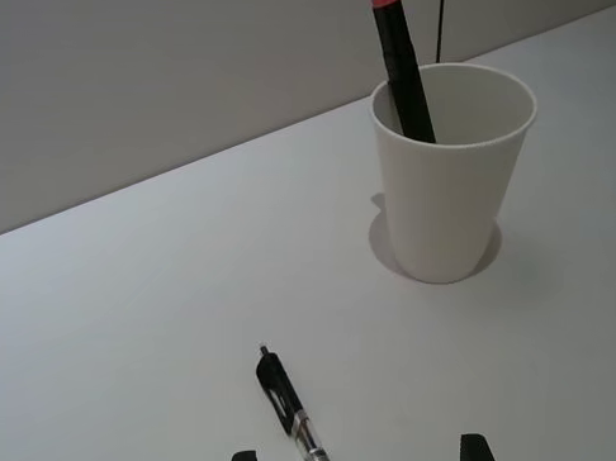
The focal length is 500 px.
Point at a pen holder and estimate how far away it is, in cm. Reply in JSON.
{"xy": [451, 175], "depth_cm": 25.8}
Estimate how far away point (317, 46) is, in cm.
44.0
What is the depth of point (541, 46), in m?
0.549
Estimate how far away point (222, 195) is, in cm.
40.7
